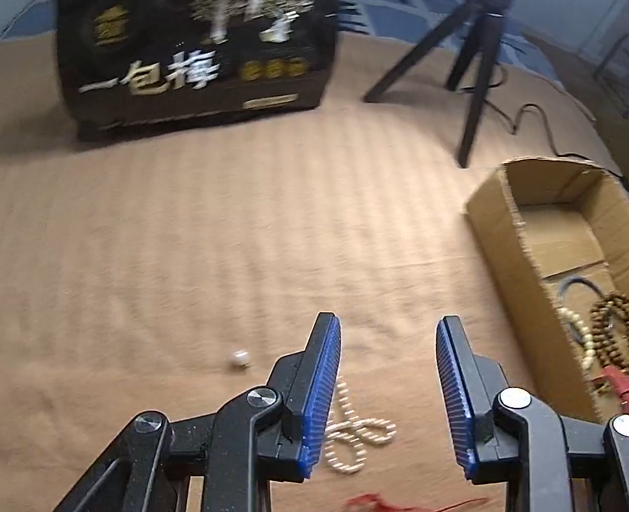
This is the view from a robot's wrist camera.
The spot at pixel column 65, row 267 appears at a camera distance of 0.228 metres.
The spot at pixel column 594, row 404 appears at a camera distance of 0.176 metres.
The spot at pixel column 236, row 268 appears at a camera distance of 0.254 metres.
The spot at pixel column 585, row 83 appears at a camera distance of 1.338 metres.
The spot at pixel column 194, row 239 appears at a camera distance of 0.258 metres.
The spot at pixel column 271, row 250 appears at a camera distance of 0.265 metres.
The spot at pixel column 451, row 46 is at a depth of 0.497 metres.
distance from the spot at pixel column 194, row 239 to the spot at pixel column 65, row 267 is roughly 0.100 metres
